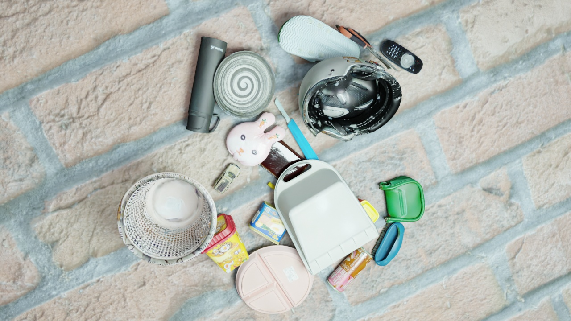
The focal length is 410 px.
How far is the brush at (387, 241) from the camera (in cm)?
121.6
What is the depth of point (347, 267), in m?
1.187
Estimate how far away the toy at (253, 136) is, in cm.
111.7
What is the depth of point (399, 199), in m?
1.169
